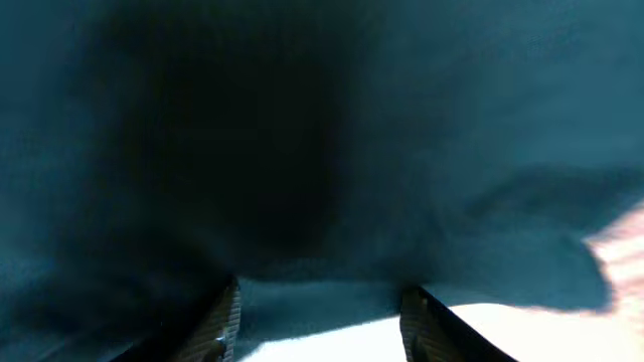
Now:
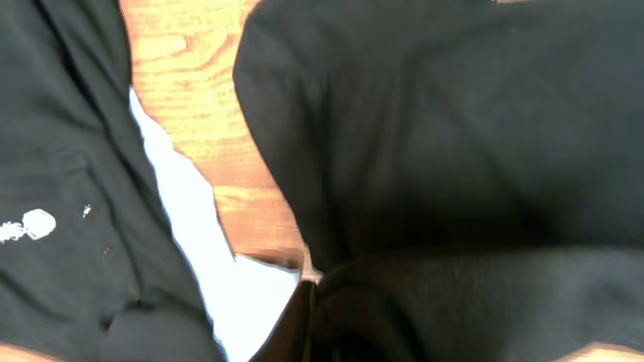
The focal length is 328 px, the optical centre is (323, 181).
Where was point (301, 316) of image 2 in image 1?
on the gripper
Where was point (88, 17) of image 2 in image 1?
out of view
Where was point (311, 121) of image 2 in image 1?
out of view
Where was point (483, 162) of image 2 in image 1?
out of view
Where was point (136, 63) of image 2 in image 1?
out of view
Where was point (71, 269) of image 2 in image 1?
out of view
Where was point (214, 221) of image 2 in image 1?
out of view
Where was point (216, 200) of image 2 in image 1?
out of view
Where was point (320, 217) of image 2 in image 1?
out of view
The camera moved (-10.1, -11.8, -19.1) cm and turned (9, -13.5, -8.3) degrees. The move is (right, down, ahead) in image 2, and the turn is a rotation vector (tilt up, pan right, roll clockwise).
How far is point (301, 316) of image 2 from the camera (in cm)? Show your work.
In image 1: it moves with the camera, so can't triangulate
Depth by eye ~ 7.1 cm
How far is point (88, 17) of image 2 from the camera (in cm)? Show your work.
In image 1: out of view, so can't triangulate
Depth by eye ~ 25.1 cm
